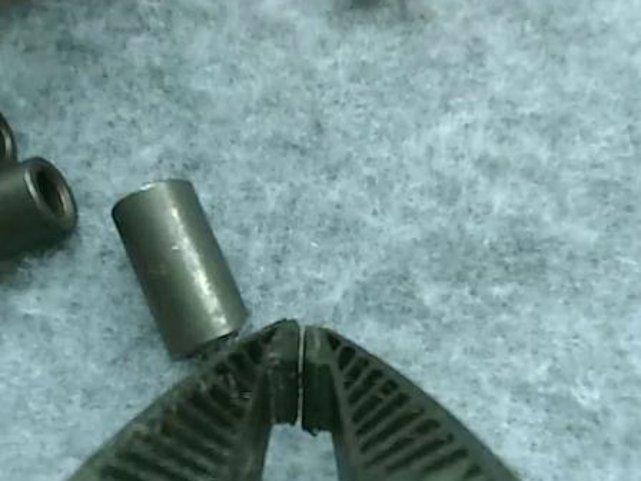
Operator: How far does the camera sit from the lone sleeve @ (178, 268)?
(A) 72 cm
(B) 41 cm
(C) 23 cm
(D) 13 cm
Robot: (D) 13 cm
Operator: What's the camera's distance to pixel (106, 0)?
(A) 15 cm
(B) 11 cm
(C) 5 cm
(D) 8 cm
Robot: (A) 15 cm
Operator: What depth does the camera see pixel (379, 79) at?
(A) 14 cm
(B) 8 cm
Robot: (A) 14 cm
Operator: If I'm looking through this camera, how far away is pixel (348, 288)?
(A) 14 cm
(B) 7 cm
Robot: (A) 14 cm
Operator: What's the depth of pixel (477, 368) in this frame?
(A) 13 cm
(B) 51 cm
(C) 26 cm
Robot: (A) 13 cm
